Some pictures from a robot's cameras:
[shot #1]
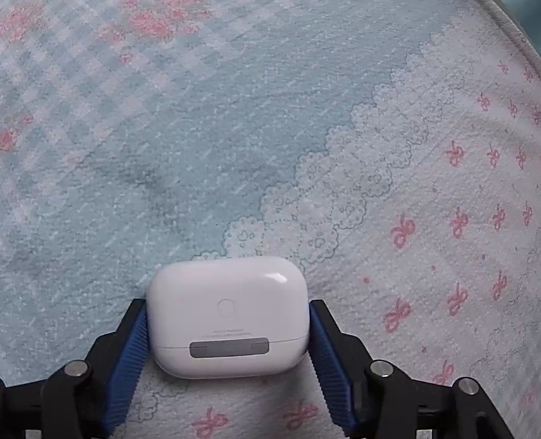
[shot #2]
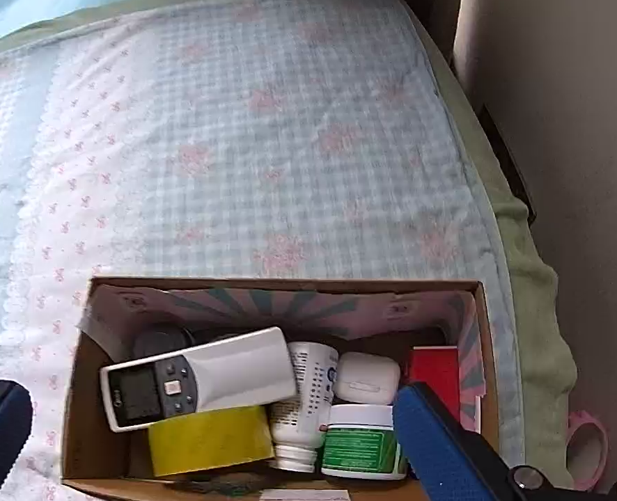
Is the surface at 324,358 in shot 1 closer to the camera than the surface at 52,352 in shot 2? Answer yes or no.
Yes
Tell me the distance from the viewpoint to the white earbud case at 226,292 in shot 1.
Approx. 0.10 metres
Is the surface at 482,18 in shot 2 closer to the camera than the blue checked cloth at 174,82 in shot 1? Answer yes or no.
No
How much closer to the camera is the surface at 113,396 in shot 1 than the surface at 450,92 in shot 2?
0.48 metres
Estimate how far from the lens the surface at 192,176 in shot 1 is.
Approx. 0.13 metres
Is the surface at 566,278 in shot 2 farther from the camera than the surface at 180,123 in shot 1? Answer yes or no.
Yes
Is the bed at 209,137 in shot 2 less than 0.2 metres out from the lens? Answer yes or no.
No
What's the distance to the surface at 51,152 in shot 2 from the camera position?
Approx. 0.50 metres
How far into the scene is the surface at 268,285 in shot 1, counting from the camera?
Approx. 0.10 metres
